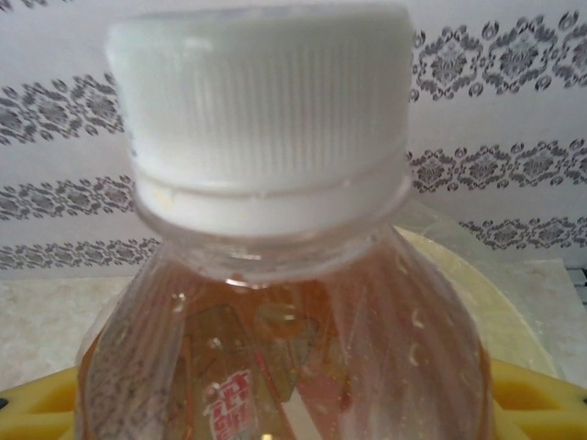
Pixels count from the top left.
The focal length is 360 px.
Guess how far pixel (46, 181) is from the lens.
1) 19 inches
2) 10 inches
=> 1
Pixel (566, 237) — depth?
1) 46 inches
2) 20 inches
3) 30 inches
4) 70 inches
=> 2
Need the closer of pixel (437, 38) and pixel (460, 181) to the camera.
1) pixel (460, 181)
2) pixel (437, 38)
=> 2
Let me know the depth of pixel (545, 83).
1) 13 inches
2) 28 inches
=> 1
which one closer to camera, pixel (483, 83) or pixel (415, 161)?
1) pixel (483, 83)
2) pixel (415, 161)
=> 1
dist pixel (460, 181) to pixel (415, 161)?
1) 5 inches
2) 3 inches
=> 2
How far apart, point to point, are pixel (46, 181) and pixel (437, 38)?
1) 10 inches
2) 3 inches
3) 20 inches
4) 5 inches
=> 3
